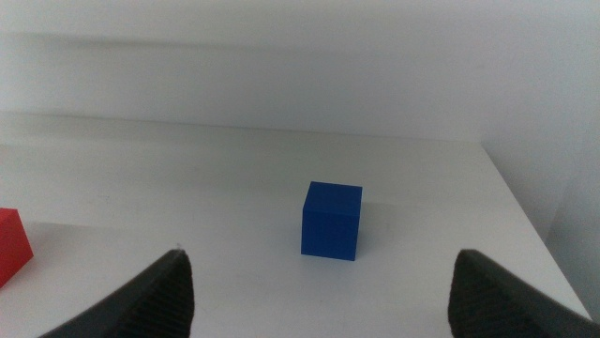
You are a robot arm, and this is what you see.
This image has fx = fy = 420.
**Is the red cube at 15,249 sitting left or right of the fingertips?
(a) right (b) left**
b

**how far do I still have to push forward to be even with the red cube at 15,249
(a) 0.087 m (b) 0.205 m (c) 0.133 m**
b

